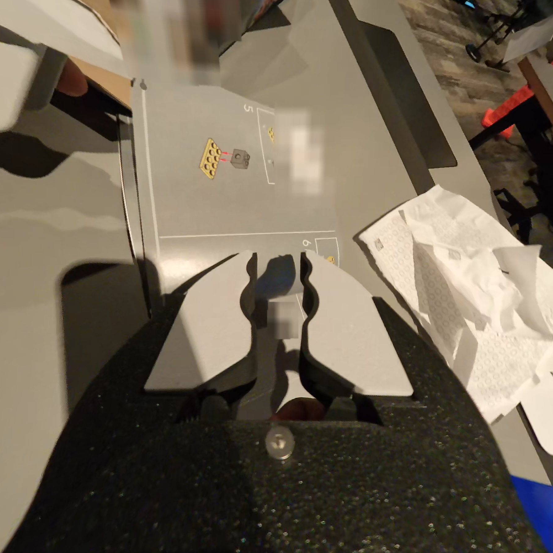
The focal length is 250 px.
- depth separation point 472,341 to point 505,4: 144 inches
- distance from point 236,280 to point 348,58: 15 inches
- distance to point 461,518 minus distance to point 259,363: -5 inches
